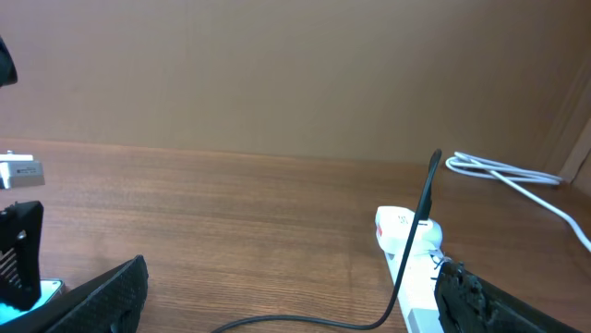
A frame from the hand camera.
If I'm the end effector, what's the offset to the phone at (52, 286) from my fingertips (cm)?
24.1 cm left, then 16.1 cm down, then 14.6 cm forward

